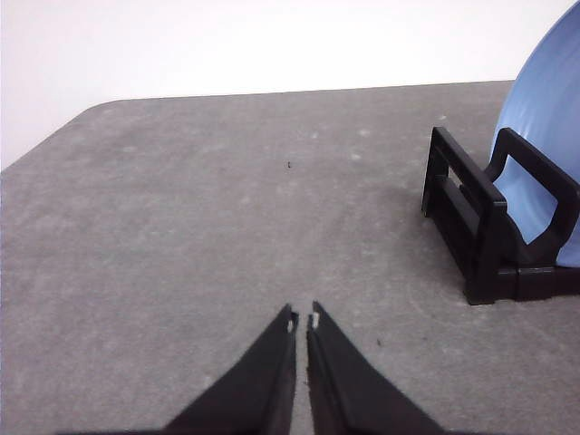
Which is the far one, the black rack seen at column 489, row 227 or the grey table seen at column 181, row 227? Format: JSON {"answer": "grey table"}
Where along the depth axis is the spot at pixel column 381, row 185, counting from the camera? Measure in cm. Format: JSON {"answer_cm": 42.3}
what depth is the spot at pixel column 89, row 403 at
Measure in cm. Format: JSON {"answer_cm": 23.4}
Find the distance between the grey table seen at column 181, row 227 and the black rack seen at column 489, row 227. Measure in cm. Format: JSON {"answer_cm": 26.0}
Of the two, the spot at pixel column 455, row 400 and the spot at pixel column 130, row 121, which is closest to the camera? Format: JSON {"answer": "spot at pixel column 455, row 400"}
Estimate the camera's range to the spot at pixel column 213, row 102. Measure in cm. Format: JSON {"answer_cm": 68.8}
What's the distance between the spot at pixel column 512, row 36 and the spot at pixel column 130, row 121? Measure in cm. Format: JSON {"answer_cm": 61.1}
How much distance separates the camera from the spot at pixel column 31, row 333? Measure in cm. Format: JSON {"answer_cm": 28.1}
